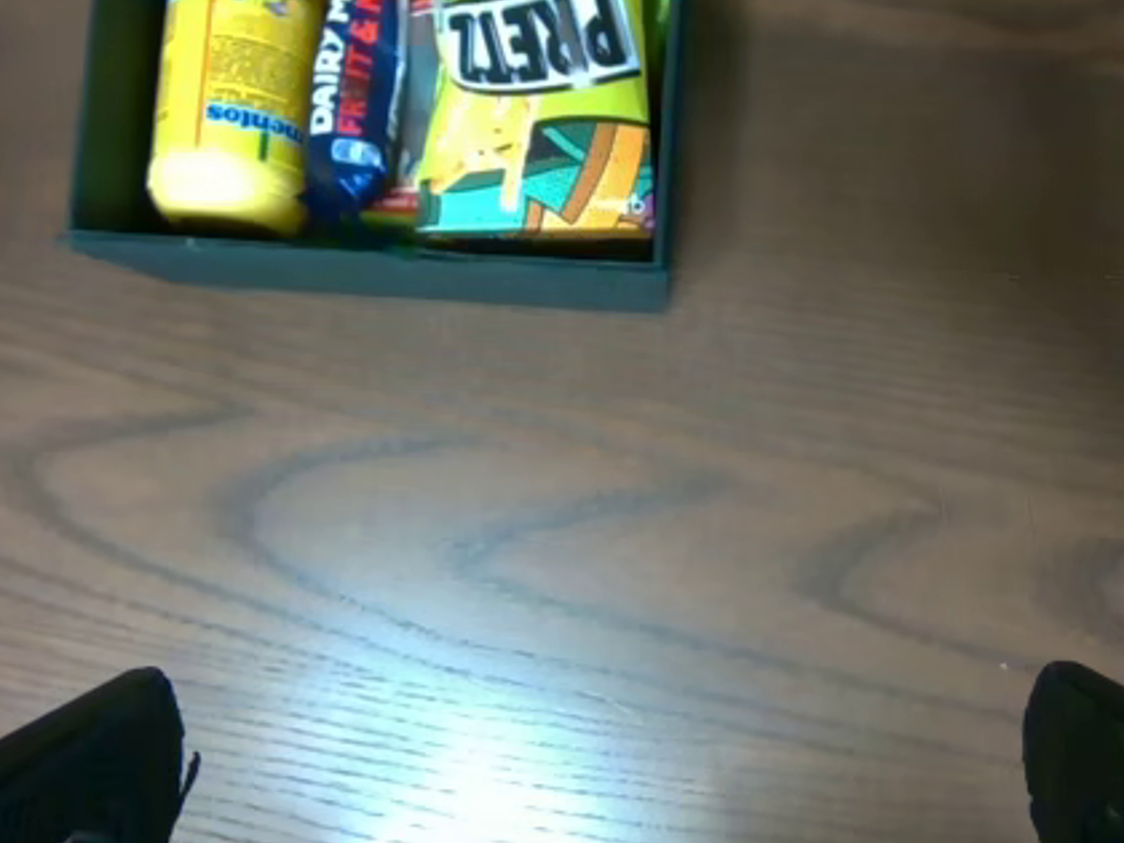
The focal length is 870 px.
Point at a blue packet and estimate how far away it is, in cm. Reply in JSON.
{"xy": [362, 44], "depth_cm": 30.5}
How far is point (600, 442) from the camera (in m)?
0.345
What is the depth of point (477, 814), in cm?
34.0
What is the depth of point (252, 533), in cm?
35.2
